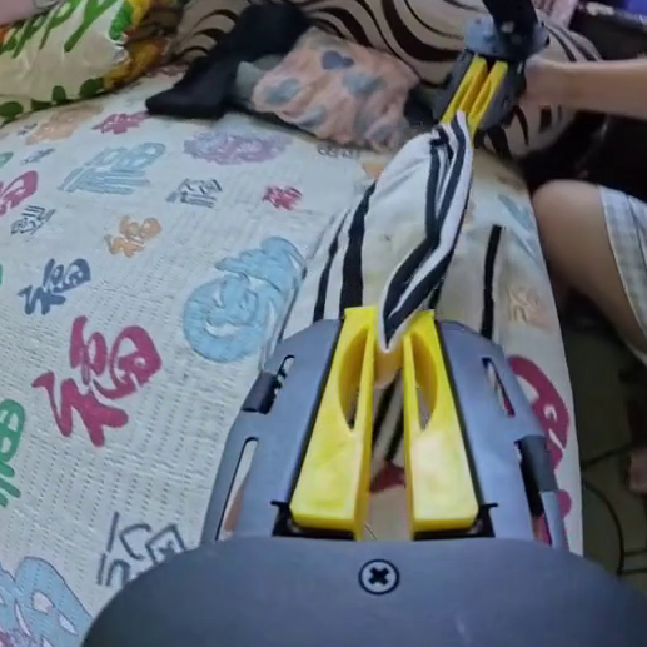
At what distance from the camera does the spot at pixel (267, 41) appear? Measure in inches.
23.0

Which of the spot at pixel (524, 318) or the spot at pixel (336, 356) is the shorter distance from the camera?
spot at pixel (336, 356)

Depth to the spot at pixel (188, 391), please. Measure in inches.
11.4

How far from the spot at pixel (208, 259) is the spot at pixel (115, 457)? Measure in inches.
8.6

what is distance of the spot at pixel (208, 259) to the camera
Measure in inches.
14.8

distance camera the spot at pixel (93, 145)
Measure in inches.
20.9

How far into the scene is the spot at pixel (115, 457), counting from the camera? Measure in inches.
9.9

